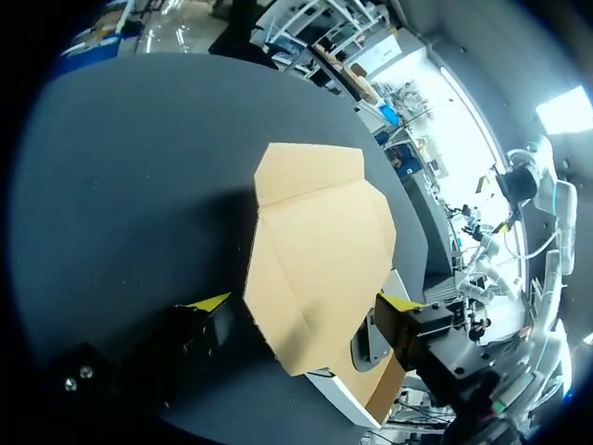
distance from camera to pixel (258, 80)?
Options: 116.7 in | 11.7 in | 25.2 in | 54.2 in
11.7 in

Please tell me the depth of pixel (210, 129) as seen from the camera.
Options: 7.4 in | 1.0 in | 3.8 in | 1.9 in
7.4 in

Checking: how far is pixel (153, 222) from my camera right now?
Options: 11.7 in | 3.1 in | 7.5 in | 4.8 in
4.8 in

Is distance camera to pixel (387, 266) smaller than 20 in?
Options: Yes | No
Yes

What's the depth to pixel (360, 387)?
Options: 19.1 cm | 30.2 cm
19.1 cm

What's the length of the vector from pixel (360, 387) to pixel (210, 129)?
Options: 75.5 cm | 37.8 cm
37.8 cm

